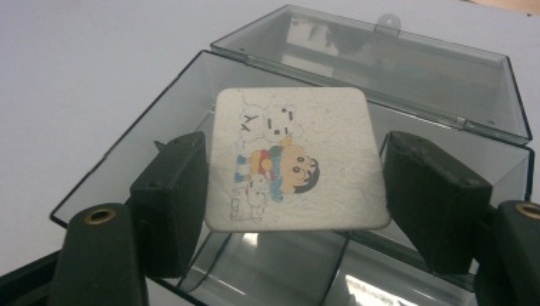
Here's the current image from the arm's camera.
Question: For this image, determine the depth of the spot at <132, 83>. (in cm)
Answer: About 24.3 centimeters.

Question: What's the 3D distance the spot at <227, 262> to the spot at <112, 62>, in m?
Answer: About 0.198 meters.

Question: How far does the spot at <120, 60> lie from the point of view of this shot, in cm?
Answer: About 26.0 centimeters.

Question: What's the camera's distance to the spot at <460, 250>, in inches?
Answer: About 2.7 inches.

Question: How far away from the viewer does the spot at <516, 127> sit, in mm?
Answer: About 158 millimeters.

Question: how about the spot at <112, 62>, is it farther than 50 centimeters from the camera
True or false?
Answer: False.

